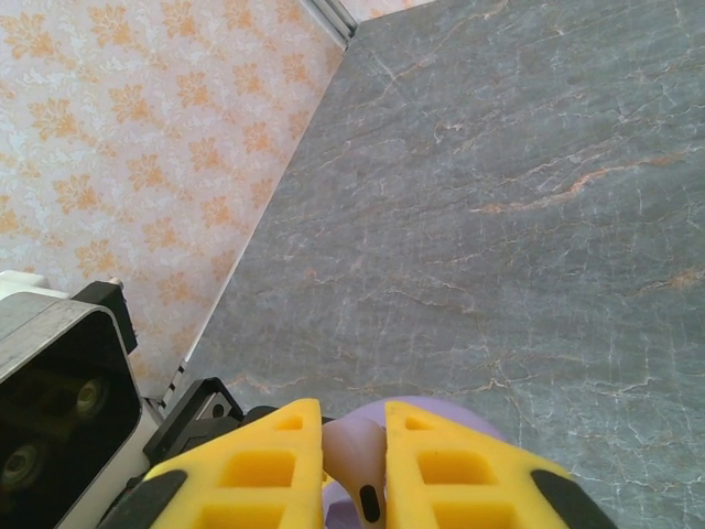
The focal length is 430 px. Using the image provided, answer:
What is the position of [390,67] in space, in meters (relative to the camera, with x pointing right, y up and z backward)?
(0.048, 0.278, -0.617)

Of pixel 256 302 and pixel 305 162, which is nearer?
pixel 256 302

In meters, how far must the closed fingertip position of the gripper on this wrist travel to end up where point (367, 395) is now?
0.337

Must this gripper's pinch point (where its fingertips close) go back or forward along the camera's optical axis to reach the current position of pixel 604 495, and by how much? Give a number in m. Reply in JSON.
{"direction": "forward", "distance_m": 0.178}

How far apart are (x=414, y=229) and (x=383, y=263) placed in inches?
1.96

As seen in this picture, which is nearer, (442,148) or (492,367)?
(492,367)

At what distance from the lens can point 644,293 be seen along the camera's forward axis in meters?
0.302

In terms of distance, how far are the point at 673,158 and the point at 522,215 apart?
0.386 ft

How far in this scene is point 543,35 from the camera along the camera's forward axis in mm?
458

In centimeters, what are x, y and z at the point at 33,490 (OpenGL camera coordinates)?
(-6.8, -4.8, -8.9)

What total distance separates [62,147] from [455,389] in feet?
1.863

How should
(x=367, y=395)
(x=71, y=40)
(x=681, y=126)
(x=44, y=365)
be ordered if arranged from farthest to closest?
(x=71, y=40) > (x=367, y=395) > (x=681, y=126) > (x=44, y=365)

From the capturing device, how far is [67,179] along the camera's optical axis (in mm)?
568

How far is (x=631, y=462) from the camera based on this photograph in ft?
0.885

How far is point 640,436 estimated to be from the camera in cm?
27.2

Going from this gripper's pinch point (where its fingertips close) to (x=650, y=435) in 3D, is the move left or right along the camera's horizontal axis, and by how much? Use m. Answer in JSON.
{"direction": "right", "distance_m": 0.185}

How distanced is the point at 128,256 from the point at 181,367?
19.2 centimetres

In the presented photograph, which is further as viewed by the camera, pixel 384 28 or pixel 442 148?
pixel 384 28

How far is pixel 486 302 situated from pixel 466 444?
0.321 meters

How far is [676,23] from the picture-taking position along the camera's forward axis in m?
0.369

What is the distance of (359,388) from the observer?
0.425m

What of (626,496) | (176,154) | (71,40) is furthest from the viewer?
(176,154)

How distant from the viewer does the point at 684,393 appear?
0.267m

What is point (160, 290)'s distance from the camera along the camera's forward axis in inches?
26.87

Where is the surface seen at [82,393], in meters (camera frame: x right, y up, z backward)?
(-0.063, -0.030, -0.097)

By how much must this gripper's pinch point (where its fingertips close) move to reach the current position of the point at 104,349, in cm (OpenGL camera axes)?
(-6.0, 1.4, -0.7)

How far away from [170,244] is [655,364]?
638mm
